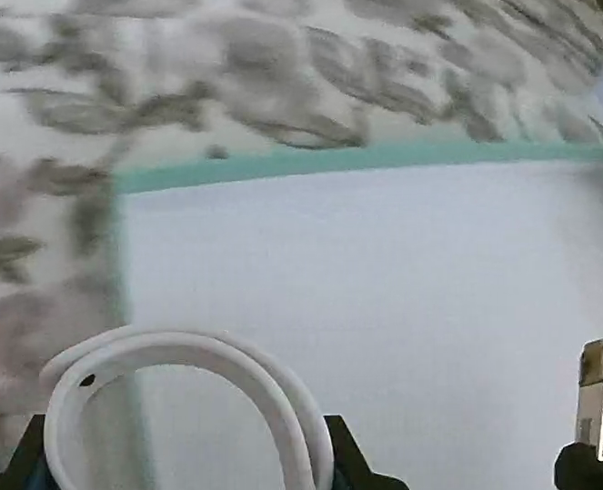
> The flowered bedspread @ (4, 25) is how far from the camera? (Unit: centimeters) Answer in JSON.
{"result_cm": 23.7}
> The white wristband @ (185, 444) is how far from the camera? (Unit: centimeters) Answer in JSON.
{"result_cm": 18.9}
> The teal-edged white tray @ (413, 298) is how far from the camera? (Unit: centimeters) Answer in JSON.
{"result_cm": 23.9}
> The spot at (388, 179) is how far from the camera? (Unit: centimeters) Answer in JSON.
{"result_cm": 25.3}
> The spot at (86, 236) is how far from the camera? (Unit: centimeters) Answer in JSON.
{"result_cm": 21.6}
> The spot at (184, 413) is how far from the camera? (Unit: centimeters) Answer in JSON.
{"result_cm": 19.4}
